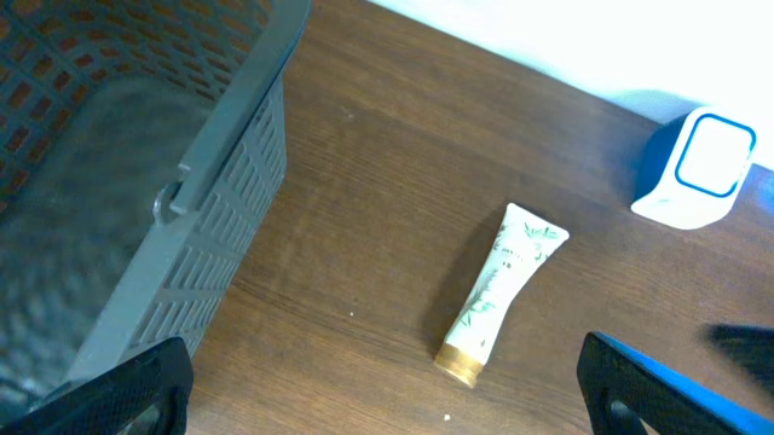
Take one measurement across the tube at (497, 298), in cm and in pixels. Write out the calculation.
Physical size ≈ 20.8 cm
Opposite edges: (457, 377), (540, 217)
Size in the image = sqrt((540 - 457)^2 + (377 - 217)^2) = 180 px
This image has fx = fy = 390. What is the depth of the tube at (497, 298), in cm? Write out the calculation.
Depth = focal length * physical size / size in the image = 390 * 20.8 / 180 = 45.1 cm
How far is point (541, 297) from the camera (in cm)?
47.0
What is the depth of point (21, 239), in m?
0.419
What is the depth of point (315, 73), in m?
0.510
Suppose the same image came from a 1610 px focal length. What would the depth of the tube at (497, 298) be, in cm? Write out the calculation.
Depth = focal length * physical size / size in the image = 1610 * 20.8 / 180 = 186.0 cm
